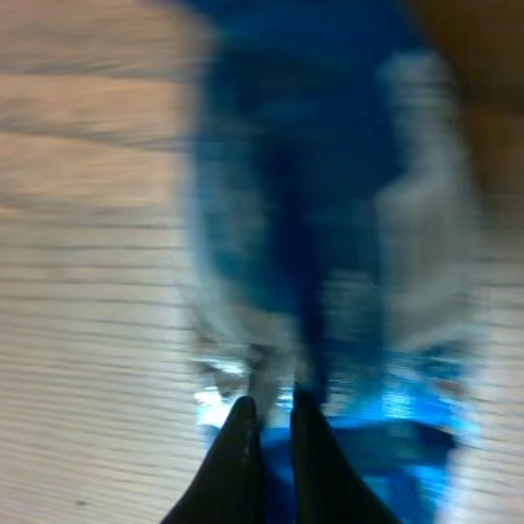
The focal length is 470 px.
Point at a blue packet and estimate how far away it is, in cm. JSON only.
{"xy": [328, 286], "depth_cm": 10.3}
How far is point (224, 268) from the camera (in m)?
0.108
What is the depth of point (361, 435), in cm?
11.0
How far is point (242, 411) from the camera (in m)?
0.084
